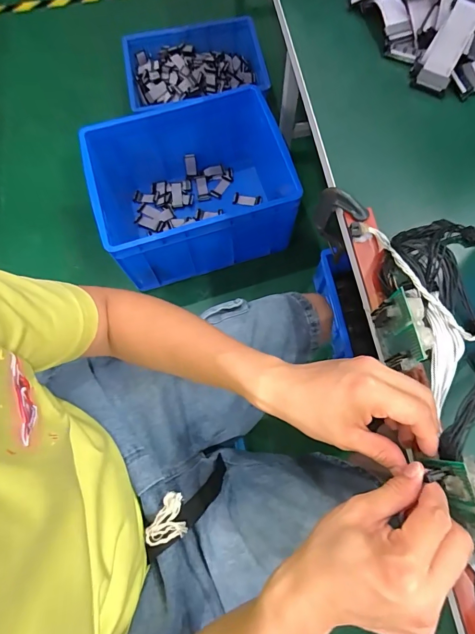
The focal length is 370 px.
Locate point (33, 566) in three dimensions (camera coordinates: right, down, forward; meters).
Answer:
(-0.129, 0.157, 0.234)

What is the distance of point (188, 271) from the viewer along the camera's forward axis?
1.17 metres

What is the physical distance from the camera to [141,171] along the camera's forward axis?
1284 millimetres

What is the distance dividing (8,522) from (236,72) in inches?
63.31

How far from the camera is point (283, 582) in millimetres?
272

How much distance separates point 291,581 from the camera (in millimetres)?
269

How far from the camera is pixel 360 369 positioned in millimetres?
294

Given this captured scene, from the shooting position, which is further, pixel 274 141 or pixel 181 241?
pixel 274 141

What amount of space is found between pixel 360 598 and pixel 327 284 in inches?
37.58

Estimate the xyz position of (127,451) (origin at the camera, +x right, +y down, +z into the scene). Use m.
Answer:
(-0.125, 0.154, 0.423)

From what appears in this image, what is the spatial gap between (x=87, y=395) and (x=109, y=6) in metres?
2.15

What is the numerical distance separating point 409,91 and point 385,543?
0.52 m

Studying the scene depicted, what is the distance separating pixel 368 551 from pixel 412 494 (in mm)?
58

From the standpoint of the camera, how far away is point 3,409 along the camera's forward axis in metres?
0.26

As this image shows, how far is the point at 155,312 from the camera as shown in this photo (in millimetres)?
406

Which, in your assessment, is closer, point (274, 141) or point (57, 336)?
point (57, 336)

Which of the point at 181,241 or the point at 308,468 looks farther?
the point at 181,241

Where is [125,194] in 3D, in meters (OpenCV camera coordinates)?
(-0.383, -0.421, 1.272)

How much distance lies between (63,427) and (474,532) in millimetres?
338

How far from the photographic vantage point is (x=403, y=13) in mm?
477

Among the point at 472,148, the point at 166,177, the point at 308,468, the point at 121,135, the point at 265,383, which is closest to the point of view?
the point at 265,383

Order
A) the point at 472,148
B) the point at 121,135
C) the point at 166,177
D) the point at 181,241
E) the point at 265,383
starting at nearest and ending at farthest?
the point at 265,383 → the point at 472,148 → the point at 181,241 → the point at 121,135 → the point at 166,177

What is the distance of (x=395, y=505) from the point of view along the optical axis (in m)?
0.27
